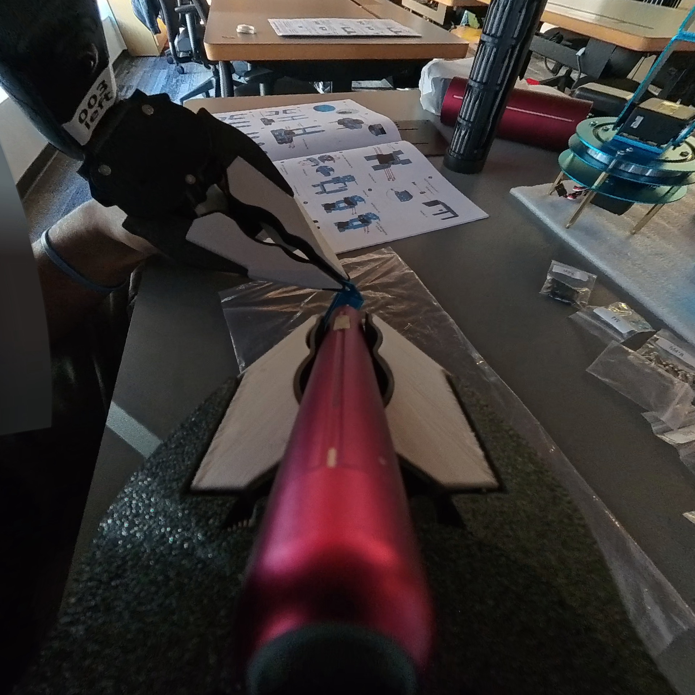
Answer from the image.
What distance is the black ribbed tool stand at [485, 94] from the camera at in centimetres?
roughly 33.7 cm
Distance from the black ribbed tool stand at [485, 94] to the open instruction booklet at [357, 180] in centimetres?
roughly 17.0 cm
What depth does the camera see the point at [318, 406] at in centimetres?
roughly 6.8 cm
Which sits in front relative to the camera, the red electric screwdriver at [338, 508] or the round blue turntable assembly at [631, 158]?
the red electric screwdriver
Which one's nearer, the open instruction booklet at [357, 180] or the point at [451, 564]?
the point at [451, 564]
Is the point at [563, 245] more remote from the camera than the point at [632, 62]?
no
